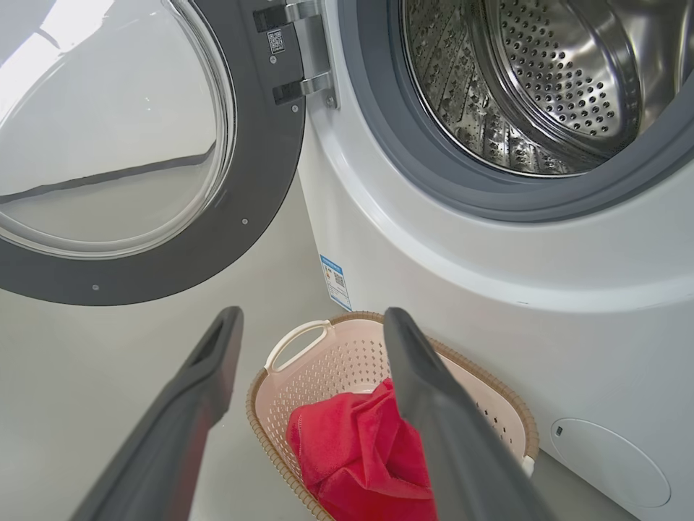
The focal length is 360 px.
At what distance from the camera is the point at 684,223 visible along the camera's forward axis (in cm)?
22.5

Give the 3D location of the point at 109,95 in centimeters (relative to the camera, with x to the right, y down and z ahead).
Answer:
(-22.3, -15.7, 30.3)

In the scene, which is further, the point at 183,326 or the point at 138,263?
the point at 183,326

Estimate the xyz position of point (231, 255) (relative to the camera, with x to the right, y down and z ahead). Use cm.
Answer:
(-14.8, -0.6, 44.3)

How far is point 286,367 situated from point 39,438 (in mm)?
470

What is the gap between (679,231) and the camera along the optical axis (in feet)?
0.75

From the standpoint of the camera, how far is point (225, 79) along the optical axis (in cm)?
33.9

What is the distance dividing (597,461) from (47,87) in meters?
0.61

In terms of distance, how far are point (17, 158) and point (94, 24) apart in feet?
0.47

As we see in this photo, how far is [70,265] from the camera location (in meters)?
0.35

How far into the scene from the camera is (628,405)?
294mm

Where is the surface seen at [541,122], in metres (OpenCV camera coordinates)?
(0.291, -0.206, 0.553)

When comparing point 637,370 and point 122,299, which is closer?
point 637,370

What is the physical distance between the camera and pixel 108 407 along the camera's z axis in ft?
1.80

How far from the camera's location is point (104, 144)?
1.045 ft

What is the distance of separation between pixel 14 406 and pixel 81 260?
1.557 feet

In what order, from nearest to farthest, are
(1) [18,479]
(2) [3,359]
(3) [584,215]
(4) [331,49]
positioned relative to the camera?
(3) [584,215]
(4) [331,49]
(1) [18,479]
(2) [3,359]

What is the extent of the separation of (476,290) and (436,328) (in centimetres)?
9.8

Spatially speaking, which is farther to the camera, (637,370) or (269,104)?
(269,104)

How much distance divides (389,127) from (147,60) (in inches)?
9.62

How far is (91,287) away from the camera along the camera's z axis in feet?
1.24

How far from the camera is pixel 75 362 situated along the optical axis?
64.3 cm

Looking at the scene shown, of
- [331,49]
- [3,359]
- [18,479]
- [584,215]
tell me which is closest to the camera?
[584,215]
